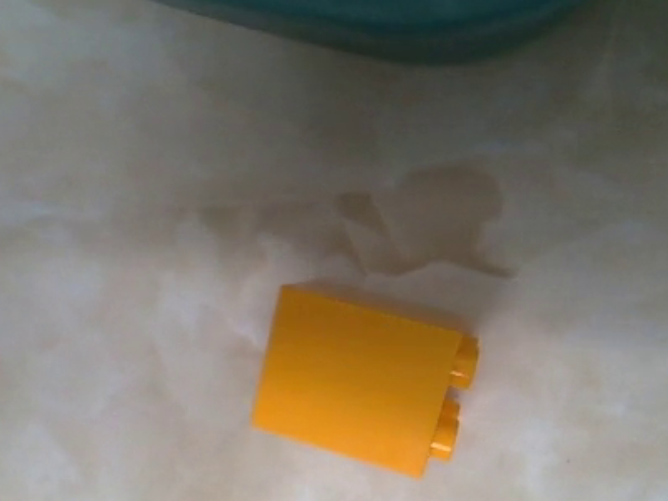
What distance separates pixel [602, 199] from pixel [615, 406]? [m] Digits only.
0.048
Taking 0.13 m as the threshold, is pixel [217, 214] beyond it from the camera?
yep
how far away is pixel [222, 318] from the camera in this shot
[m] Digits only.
0.173
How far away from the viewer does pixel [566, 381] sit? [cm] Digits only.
15.6
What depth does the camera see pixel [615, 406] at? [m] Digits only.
0.154
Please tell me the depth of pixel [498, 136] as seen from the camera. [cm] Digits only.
15.9
